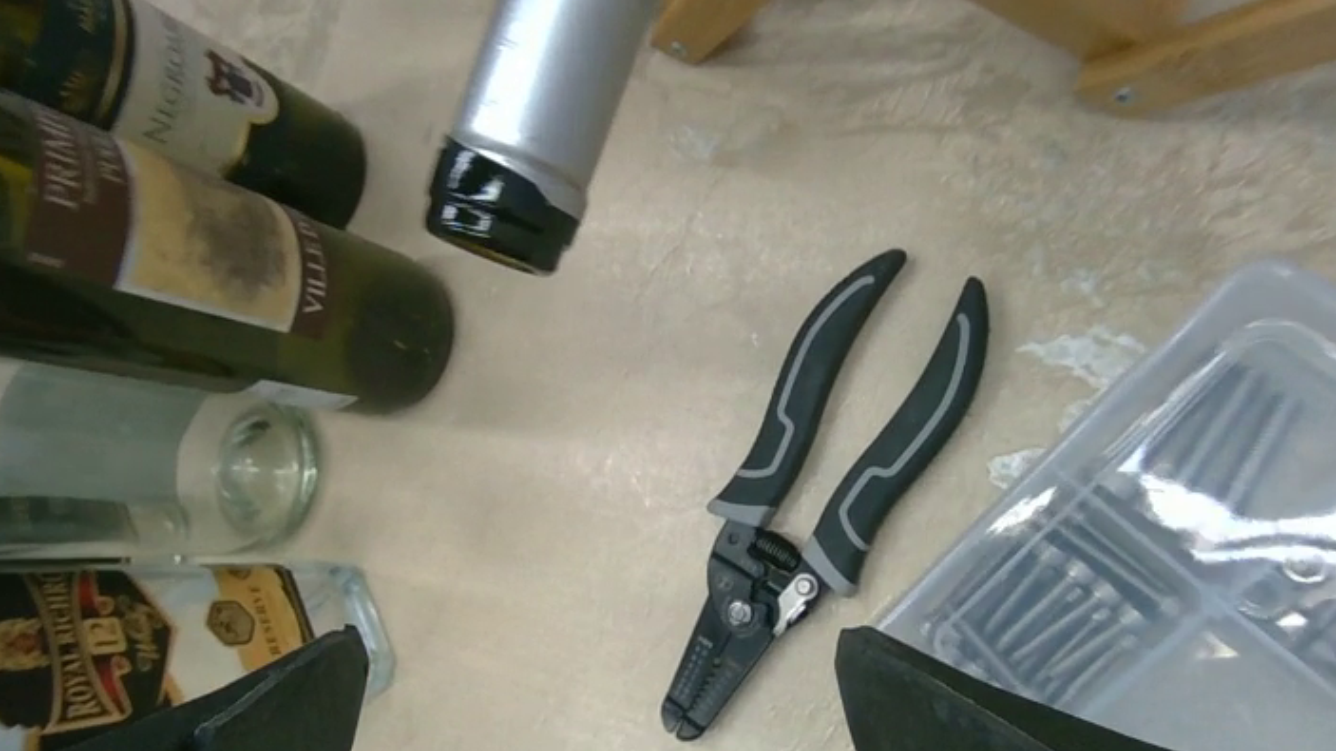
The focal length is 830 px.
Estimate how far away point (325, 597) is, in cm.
35.1
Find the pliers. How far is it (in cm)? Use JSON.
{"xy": [753, 590], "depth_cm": 27.4}
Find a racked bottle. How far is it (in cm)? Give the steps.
Position in the image: (544, 84)
Endpoints: (471, 76), (610, 126)
Size in the image = sqrt((610 - 471)**2 + (126 - 76)**2) = 148 px
True size ~ 2.6 cm
Depth = focal length * true size / size in the image = 830 * 2.6 / 148 = 14.6 cm
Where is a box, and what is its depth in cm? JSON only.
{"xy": [1200, 597], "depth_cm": 22.0}
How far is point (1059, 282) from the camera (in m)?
0.246
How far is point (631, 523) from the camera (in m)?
0.309
